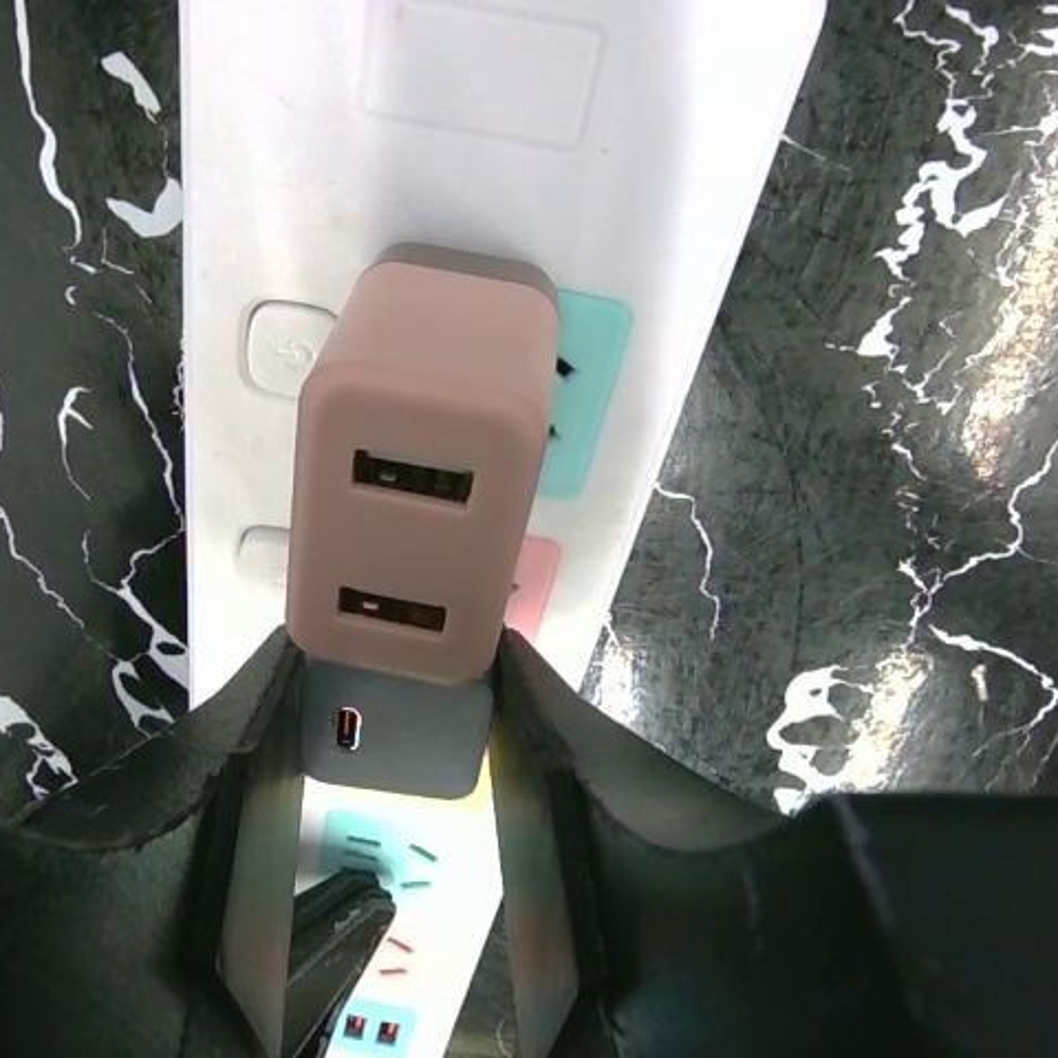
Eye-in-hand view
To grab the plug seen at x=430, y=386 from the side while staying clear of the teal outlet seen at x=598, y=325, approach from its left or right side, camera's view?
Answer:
left
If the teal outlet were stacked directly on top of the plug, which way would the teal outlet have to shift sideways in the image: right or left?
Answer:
left
